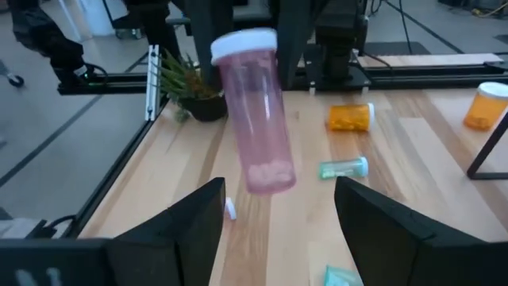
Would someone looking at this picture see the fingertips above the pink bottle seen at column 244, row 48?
No.
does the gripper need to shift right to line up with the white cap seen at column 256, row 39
No.
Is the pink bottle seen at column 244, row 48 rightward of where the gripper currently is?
No.
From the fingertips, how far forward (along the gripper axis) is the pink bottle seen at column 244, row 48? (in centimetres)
0.9
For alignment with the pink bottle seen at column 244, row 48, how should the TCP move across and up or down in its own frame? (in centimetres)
1.6 to the left / 5.6 up
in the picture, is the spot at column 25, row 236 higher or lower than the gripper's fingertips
Lower.
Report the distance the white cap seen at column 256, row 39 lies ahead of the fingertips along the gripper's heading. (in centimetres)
1.1
